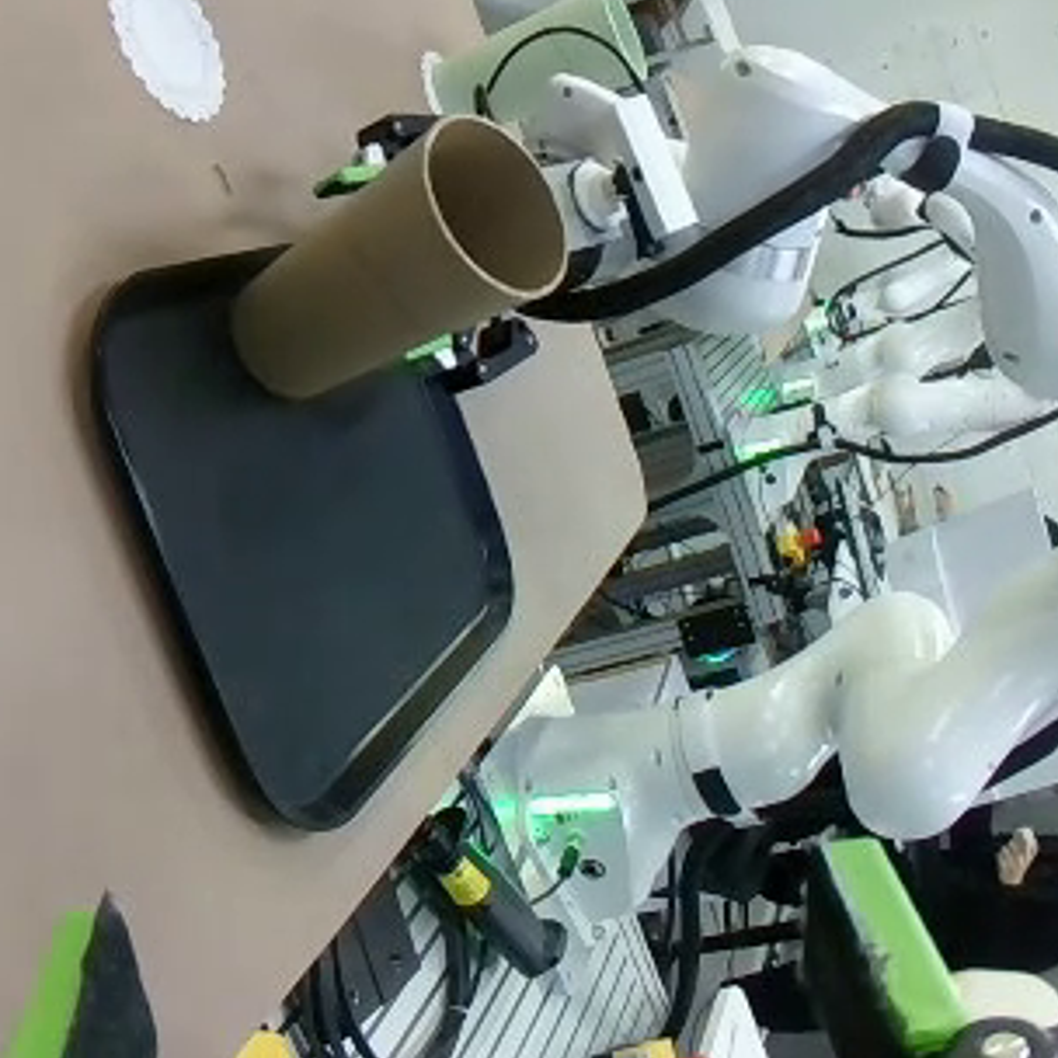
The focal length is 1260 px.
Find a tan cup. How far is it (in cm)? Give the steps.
Location: (447, 203)
Edges: (235, 335), (543, 181)
Span in the image = sqrt((543 - 235)**2 + (335 - 181)**2) = 344 px
Real span ~ 16.8 cm
Distance = focal length * real span / span in the image = 1260 * 16.8 / 344 = 61.5 cm
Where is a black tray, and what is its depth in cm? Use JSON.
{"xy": [325, 534], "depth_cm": 64.1}
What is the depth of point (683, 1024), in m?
1.18
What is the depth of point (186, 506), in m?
0.54
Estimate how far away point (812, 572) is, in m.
2.60
